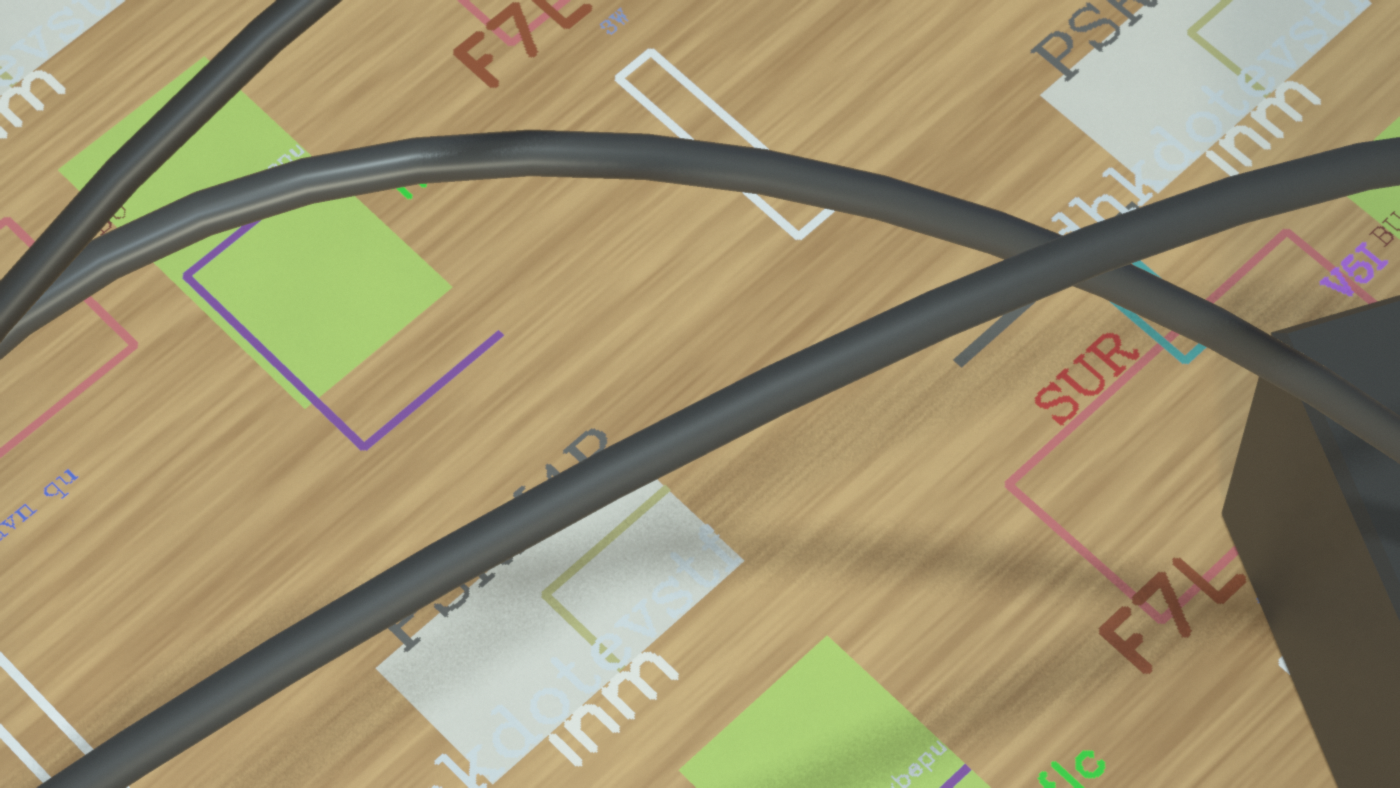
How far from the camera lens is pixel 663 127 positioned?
721 mm

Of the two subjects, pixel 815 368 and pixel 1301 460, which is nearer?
pixel 815 368

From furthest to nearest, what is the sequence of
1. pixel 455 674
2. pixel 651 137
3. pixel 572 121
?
pixel 572 121 → pixel 455 674 → pixel 651 137

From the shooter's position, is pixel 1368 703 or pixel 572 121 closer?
pixel 1368 703

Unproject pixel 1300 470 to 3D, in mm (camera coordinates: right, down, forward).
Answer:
(104, 13, 620)

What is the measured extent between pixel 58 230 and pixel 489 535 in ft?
0.221

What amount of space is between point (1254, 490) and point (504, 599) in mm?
141

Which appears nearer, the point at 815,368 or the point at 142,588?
the point at 815,368

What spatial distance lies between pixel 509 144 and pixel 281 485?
0.714 feet

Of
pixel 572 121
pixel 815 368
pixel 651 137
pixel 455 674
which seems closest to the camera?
pixel 815 368

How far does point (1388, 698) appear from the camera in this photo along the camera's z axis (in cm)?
60.7

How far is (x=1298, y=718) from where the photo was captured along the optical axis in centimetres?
66.1

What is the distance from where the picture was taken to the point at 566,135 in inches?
19.01

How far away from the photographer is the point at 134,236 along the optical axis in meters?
0.481

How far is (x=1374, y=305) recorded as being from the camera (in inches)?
24.20

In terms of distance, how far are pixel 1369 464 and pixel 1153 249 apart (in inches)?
5.99

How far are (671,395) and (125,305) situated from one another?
11.0 centimetres

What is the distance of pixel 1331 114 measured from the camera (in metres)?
0.721

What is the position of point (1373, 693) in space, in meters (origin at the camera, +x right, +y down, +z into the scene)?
(0.116, 0.051, 0.614)

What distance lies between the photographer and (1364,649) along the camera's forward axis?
61.2 cm

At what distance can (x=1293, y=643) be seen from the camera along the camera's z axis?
65.4 cm

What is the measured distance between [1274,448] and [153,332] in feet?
0.725

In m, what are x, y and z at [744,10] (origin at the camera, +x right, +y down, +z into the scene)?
(0.009, -0.079, 0.734)
